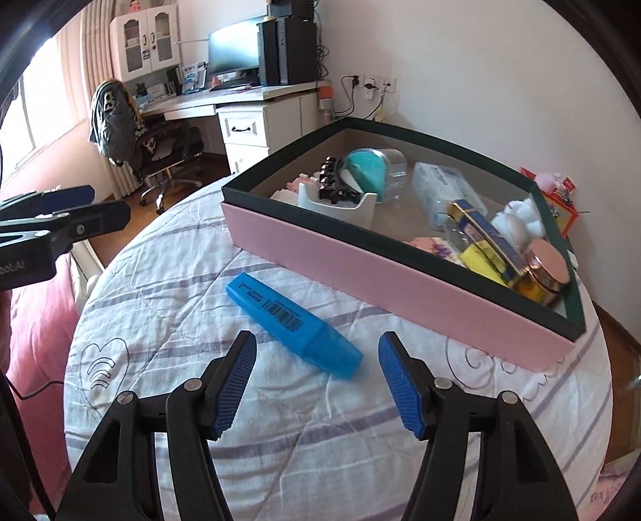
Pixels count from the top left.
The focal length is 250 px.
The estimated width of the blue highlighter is twenty-five millimetres.
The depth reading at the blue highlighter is one hundred forty millimetres.
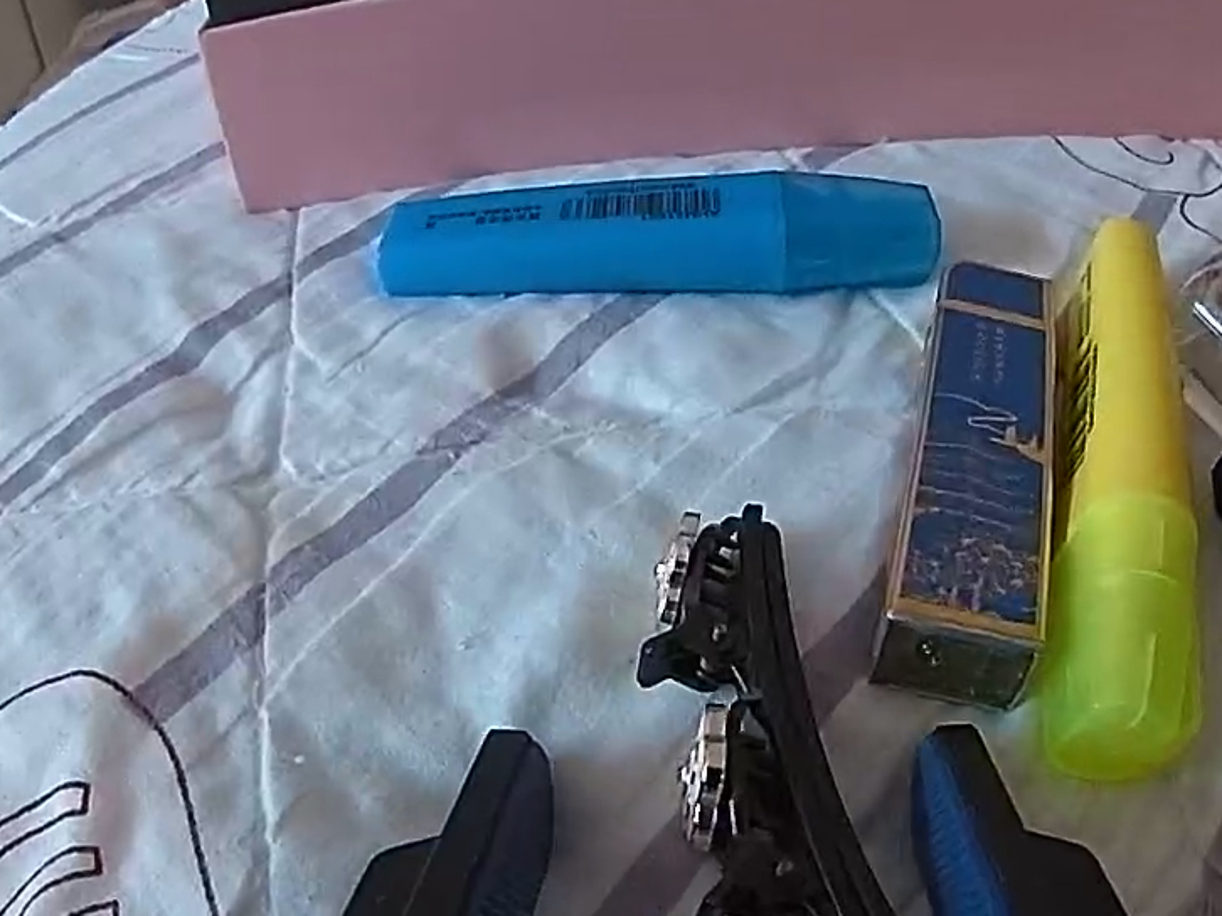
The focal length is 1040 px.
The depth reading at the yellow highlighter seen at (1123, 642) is one hundred sixteen millimetres.
